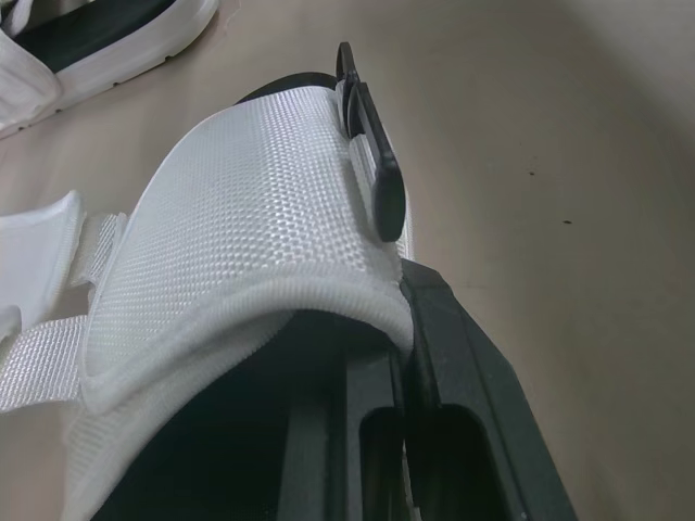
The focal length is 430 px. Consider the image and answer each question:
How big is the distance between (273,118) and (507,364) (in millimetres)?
82

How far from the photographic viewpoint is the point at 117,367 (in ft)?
0.239

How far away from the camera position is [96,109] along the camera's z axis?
0.308 metres

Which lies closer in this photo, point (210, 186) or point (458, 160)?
point (210, 186)

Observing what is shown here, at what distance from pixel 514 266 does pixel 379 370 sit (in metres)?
0.082

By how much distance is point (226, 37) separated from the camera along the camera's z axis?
29.1 centimetres

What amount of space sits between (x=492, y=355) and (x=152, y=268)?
0.068 meters

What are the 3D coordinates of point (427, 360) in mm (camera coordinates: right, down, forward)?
(11, 15, 61)

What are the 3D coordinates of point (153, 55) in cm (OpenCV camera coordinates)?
(-13.5, -13.7, 29.1)

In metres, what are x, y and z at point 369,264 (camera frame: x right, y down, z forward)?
(0.003, 0.001, 0.068)

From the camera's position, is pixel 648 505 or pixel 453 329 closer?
pixel 453 329

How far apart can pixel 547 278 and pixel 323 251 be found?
0.083 m

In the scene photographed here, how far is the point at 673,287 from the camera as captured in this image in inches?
4.28

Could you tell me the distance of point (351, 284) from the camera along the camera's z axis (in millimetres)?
63

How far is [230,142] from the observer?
0.365ft

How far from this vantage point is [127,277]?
0.313 feet

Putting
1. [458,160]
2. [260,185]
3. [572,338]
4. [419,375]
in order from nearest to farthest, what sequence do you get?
[419,375] < [260,185] < [572,338] < [458,160]

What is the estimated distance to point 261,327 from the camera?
0.067m

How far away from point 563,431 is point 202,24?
1.020 feet

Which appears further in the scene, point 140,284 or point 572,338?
point 572,338

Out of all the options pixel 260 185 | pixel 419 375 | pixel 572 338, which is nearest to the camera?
pixel 419 375

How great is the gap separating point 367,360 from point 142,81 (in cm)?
31.8

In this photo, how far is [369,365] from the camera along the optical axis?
0.061 metres
